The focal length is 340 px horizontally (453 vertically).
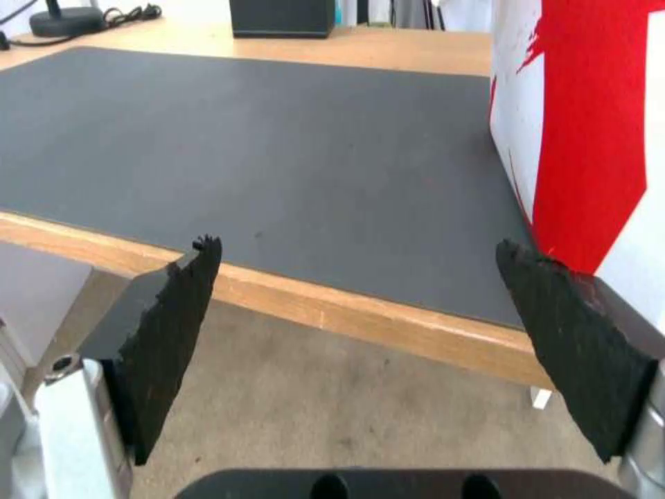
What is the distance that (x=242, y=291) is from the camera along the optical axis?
0.863 ft

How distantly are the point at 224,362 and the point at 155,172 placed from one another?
0.98 meters

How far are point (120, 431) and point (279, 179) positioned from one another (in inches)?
11.27

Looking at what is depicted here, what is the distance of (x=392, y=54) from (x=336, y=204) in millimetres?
408

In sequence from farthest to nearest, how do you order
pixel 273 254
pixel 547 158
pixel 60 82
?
pixel 60 82
pixel 273 254
pixel 547 158

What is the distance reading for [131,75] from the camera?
56.3cm

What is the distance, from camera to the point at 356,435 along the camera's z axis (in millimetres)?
1073

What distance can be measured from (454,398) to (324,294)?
1057 millimetres

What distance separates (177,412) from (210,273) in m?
1.17

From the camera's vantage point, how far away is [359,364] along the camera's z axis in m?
1.24

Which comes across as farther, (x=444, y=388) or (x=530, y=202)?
(x=444, y=388)

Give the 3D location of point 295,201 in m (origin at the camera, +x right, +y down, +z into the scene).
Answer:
(-0.037, -0.035, 0.325)

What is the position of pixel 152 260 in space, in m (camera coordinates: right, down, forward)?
(-0.150, 0.006, 0.278)

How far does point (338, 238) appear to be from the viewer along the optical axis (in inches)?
11.39

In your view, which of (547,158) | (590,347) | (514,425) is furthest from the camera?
(514,425)

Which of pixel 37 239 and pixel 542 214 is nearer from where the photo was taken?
pixel 542 214

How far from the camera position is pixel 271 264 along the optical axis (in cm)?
27.1

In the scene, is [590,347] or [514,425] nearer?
[590,347]

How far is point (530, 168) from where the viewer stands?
0.801ft

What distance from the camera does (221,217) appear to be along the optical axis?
0.31m

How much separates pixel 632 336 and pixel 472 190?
0.878 feet

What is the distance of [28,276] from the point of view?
116.9cm

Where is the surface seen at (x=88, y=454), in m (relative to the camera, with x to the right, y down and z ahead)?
(-0.047, 0.030, 0.065)
